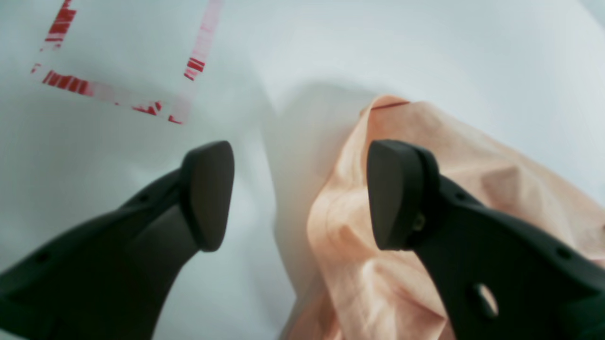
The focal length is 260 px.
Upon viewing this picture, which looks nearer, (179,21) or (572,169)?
(179,21)

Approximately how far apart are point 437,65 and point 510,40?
0.11 metres

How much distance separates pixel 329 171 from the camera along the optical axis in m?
0.18

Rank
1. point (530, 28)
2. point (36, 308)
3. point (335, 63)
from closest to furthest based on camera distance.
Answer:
point (36, 308)
point (335, 63)
point (530, 28)

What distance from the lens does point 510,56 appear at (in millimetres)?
254

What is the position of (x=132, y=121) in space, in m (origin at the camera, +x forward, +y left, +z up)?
(0.148, 0.101, 0.030)

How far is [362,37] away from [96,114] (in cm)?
19.0

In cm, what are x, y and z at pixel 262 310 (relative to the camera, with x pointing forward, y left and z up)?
(15.1, 2.7, -8.1)

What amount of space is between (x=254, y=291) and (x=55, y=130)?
0.462ft

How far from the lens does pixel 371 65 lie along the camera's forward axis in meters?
0.20

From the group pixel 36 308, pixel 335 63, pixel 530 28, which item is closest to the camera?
pixel 36 308

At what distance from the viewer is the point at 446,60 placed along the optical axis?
0.748 feet

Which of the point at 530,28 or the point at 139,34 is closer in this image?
the point at 139,34

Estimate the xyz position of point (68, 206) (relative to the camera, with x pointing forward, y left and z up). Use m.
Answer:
(0.132, 0.125, -0.017)

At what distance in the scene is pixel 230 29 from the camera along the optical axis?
175 mm

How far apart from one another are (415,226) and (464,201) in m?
0.02

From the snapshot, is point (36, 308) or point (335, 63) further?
point (335, 63)

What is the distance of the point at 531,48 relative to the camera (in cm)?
26.6

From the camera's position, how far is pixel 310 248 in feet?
0.54

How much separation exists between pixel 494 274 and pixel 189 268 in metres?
0.14

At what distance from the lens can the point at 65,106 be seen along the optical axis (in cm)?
13.9

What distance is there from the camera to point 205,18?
0.560 feet

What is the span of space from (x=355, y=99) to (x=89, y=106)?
16.7cm
